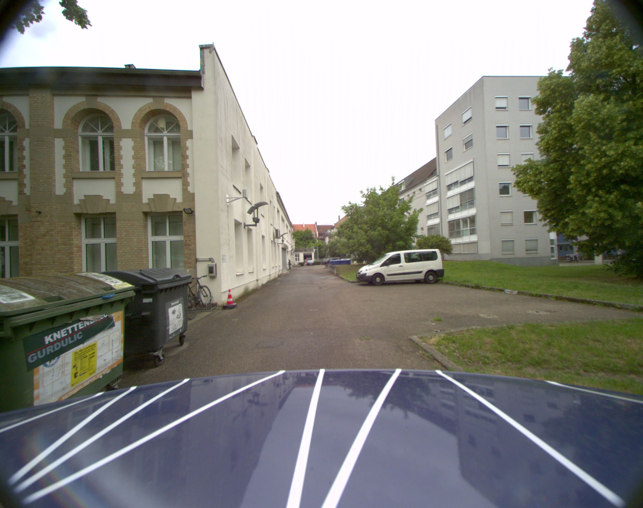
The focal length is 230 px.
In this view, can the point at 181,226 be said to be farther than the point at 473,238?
No

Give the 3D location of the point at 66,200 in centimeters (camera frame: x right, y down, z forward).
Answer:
(-826, -179, 727)

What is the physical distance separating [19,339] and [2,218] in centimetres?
989

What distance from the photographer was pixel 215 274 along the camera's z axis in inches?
294

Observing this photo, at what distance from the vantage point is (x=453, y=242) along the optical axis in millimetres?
29128

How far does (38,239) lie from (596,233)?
2022 cm

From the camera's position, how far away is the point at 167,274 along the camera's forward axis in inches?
305

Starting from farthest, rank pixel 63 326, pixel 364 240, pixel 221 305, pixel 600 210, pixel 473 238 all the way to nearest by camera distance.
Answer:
1. pixel 473 238
2. pixel 364 240
3. pixel 600 210
4. pixel 221 305
5. pixel 63 326

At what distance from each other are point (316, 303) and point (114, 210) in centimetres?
734

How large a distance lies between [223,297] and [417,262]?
398 inches

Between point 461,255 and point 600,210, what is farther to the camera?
point 461,255

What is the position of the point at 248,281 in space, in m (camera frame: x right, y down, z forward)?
(-3.63, 1.21, 11.04)

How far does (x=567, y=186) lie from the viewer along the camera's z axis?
35.8 ft

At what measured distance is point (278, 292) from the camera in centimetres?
1181

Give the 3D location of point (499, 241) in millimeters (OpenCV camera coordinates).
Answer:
(18581, -1622, 23785)

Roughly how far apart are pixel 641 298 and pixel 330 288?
11.1 meters

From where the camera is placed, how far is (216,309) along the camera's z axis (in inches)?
294

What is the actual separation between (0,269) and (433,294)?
15996 mm

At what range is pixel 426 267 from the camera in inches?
493

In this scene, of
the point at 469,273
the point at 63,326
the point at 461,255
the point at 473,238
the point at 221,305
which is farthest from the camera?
the point at 461,255

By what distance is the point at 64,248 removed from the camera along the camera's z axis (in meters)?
7.25

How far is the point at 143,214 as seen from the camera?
24.4 feet

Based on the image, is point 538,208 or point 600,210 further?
point 538,208
